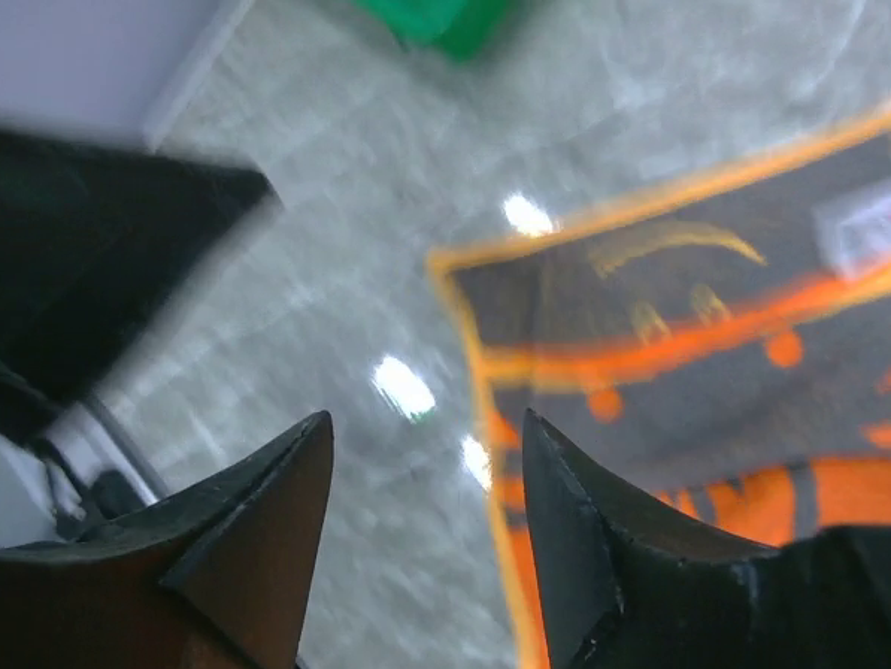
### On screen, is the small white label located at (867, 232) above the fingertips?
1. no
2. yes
2

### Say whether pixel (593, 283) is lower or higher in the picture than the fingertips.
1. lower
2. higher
2

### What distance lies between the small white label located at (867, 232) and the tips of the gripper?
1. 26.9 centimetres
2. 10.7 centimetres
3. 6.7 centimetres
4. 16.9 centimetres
1

